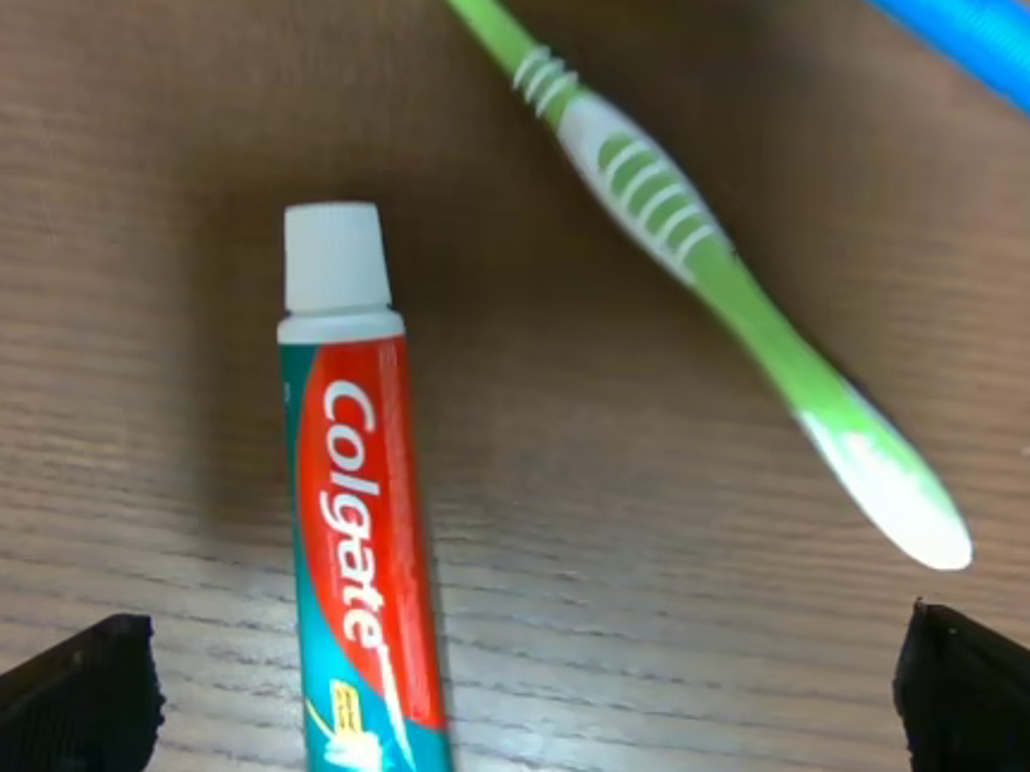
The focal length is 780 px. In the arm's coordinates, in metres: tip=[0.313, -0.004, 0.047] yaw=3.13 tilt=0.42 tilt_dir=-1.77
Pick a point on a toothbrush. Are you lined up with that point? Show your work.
Toothbrush: pixel (699, 280)
Going straight down, the gripper lands at: (484, 535)
Error right in the picture ≈ 0.039 m
Error up in the picture ≈ 0.049 m
Picture right, in the arm's axes = (cos(yaw), sin(yaw)) = (cos(3.13), sin(3.13)) = (-1.000, 0.012)
Picture up, in the arm's axes = (-sin(yaw), cos(yaw)) = (-0.012, -1.000)
Move = error right × picture right + error up × picture up = 0.039 × (-1.000, 0.012) + 0.049 × (-0.012, -1.000) = (-0.040, -0.049) m
Goal = tip + move = (0.313, -0.004) + (-0.040, -0.049) = (0.273, -0.053) m
Distance to move = √((-0.040)² + (-0.049)²) = 0.063 m
Lined up (within 0.02 m)? 0.063 ≥ 0.02, so no
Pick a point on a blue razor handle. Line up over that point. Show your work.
Blue razor handle: pixel (985, 41)
Going straight down, the gripper lands at: (484, 535)
Error right in the picture ≈ 0.093 m
Error up in the picture ≈ 0.094 m
Picture right, in the arm's axes = (cos(yaw), sin(yaw)) = (cos(3.13), sin(3.13)) = (-1.000, 0.012)
Picture up, in the arm's axes = (-sin(yaw), cos(yaw)) = (-0.012, -1.000)
Move = error right × picture right + error up × picture up = 0.093 × (-1.000, 0.012) + 0.094 × (-0.012, -1.000) = (-0.094, -0.093) m
Goal = tip + move = (0.313, -0.004) + (-0.094, -0.093) = (0.219, -0.097) m
Distance to move = √((-0.094)² + (-0.093)²) = 0.132 m
Lined up before moving (within 0.02 m)? 0.132 ≥ 0.02, so no
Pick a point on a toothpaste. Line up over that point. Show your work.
Toothpaste: pixel (359, 579)
Going straight down, the gripper lands at: (484, 535)
Error right in the picture ≈ -0.022 m
Error up in the picture ≈ -0.002 m
Picture right, in the arm's axes = (cos(yaw), sin(yaw)) = (cos(3.13), sin(3.13)) = (-1.000, 0.012)
Picture up, in the arm's axes = (-sin(yaw), cos(yaw)) = (-0.012, -1.000)
Move = error right × picture right + error up × picture up = -0.022 × (-1.000, 0.012) + (-0.002) × (-0.012, -1.000) = (0.022, 0.002) m
Goal = tip + move = (0.313, -0.004) + (0.022, 0.002) = (0.335, -0.002) m
Distance to move = √(0.022² + 0.002²) = 0.022 m
Lined up before moving (within 0.02 m)? 0.022 ≥ 0.02, so no
